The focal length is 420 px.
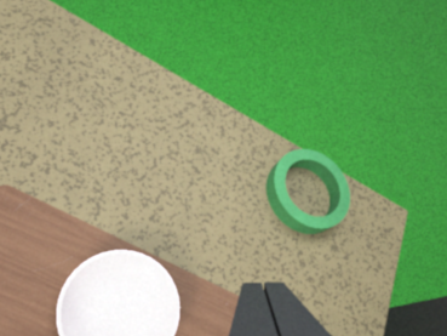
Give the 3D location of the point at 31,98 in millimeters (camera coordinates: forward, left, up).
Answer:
(467, 211, 75)

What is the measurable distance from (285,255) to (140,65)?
293mm

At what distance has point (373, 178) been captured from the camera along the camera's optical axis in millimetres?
1801

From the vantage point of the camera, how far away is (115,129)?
48.5cm

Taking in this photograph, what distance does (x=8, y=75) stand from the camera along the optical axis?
469 millimetres

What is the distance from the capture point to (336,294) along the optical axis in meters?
0.488

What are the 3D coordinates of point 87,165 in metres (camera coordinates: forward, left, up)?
(0.455, 0.147, 0.002)

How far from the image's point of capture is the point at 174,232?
0.455 meters

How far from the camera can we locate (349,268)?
510 millimetres

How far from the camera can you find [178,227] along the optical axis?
459 mm

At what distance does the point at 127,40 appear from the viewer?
1.677m

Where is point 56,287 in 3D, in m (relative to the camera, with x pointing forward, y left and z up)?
(0.392, 0.158, -0.114)

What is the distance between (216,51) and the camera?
5.934 feet
